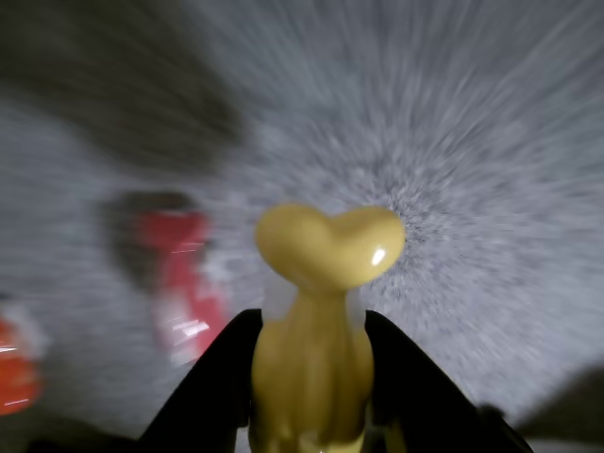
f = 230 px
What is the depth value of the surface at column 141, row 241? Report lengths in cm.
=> 14.9 centimeters.
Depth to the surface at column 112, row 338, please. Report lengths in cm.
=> 18.1 centimeters.
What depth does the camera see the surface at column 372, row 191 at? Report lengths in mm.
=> 144 millimeters.
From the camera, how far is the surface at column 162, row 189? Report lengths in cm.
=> 13.7 centimeters.
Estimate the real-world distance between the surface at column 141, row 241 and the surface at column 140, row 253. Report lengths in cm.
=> 0.9 centimeters.
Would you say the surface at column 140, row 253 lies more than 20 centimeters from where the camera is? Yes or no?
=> No.
